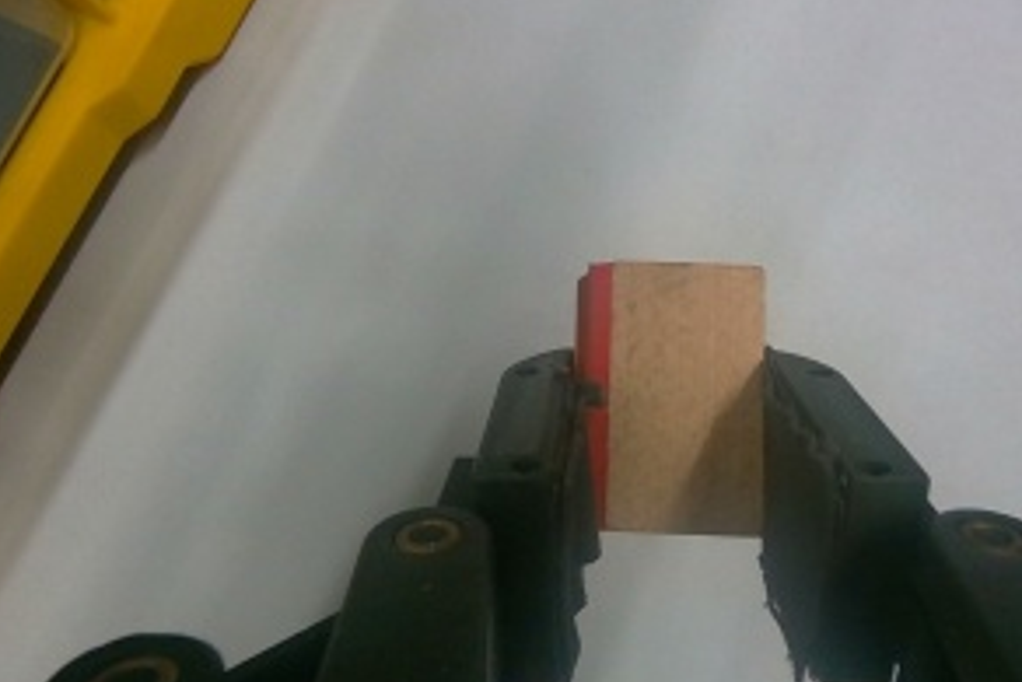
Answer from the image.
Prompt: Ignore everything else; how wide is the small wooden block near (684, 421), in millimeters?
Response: Around 17 mm, I'd say.

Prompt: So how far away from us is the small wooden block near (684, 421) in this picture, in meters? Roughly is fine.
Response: 0.09 m.

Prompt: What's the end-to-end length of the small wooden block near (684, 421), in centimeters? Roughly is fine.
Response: My estimate is 3 cm.

